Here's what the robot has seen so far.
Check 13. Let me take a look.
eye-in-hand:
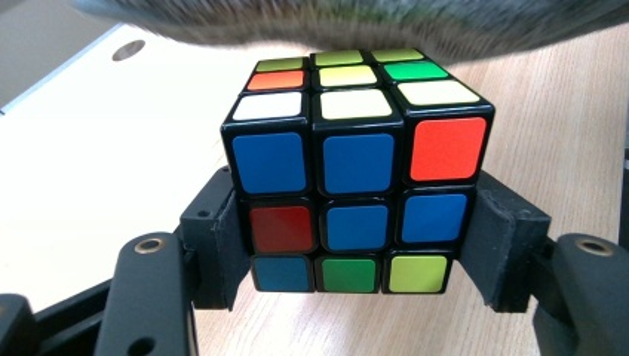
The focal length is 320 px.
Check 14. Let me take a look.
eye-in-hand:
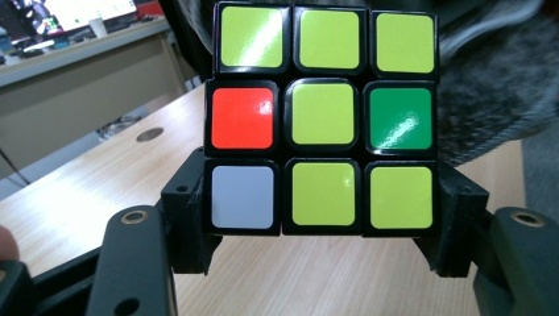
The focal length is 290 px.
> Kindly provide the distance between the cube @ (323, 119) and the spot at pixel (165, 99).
Close to 75.3 inches.
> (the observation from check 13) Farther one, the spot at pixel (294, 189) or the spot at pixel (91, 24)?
The spot at pixel (91, 24) is the more distant one.
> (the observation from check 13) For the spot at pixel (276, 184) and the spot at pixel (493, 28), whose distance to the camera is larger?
It would be the spot at pixel (493, 28).
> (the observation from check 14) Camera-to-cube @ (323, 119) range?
The camera is 3.0 inches from the cube @ (323, 119).
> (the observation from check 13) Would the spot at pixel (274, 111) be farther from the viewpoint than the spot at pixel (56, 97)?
No.
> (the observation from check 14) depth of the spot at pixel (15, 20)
The camera is 54.8 inches from the spot at pixel (15, 20).
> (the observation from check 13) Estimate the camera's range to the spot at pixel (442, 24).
I'd estimate 4.1 inches.
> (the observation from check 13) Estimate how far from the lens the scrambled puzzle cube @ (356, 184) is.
That's 3.0 inches.
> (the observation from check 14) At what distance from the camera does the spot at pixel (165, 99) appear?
Maybe 71.3 inches.
